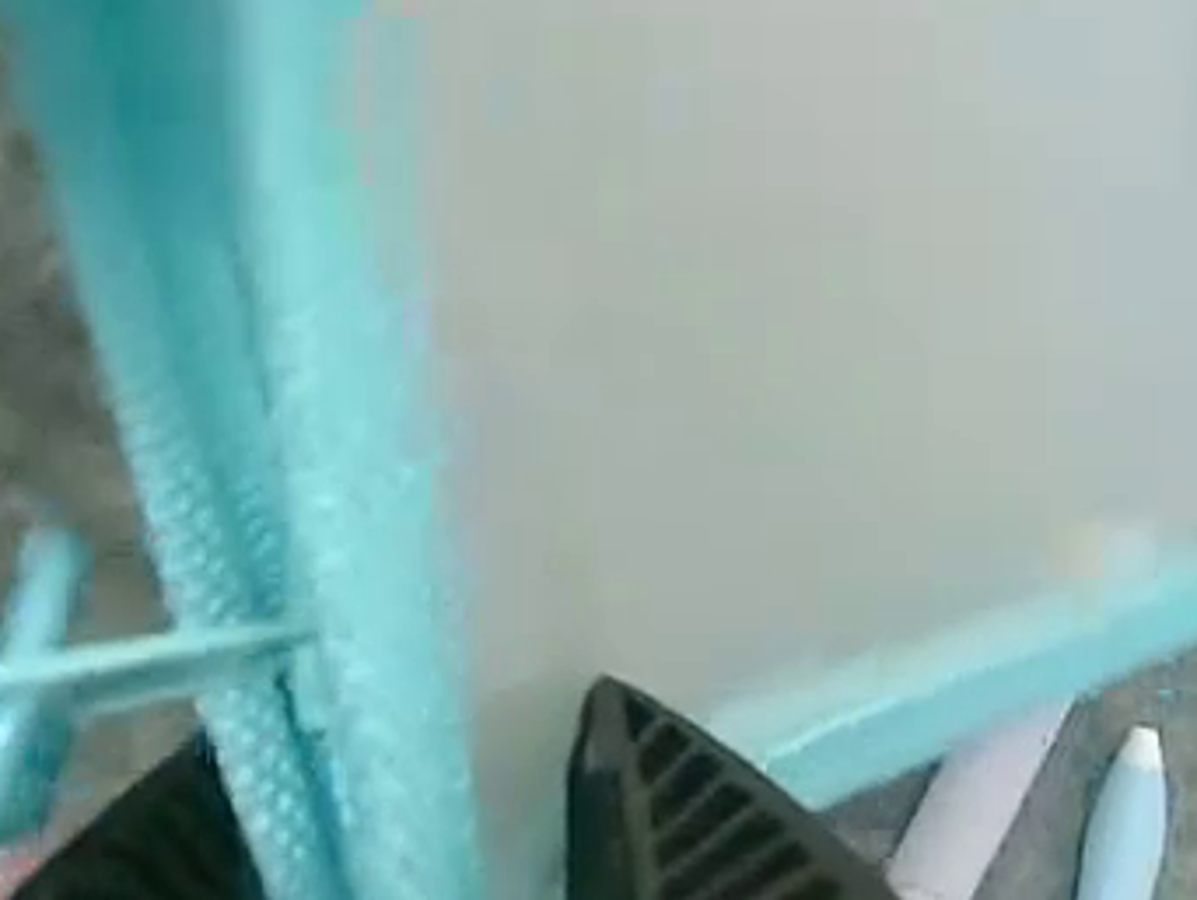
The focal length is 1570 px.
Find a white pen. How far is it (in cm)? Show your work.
Pixel: (967, 814)
Opposite edges: (932, 785), (1010, 826)
Size in the image = sqrt((1010 - 932)^2 + (826 - 785)^2) = 88 px
Actual size ≈ 1.3 cm
Depth = focal length * actual size / size in the image = 1570 * 1.3 / 88 = 23.2 cm
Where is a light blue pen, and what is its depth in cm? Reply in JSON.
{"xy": [1121, 859], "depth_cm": 23.9}
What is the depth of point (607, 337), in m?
0.160
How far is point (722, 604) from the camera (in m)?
0.169
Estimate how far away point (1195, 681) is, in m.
0.248
